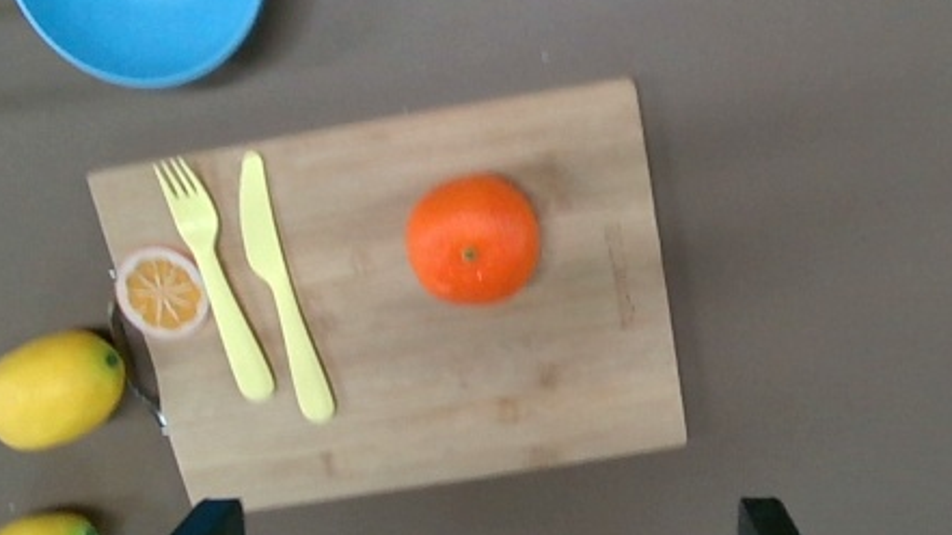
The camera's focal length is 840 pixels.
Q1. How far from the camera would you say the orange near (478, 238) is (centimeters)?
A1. 45.6 centimeters

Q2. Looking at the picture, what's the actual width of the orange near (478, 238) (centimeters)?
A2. 7.6 centimeters

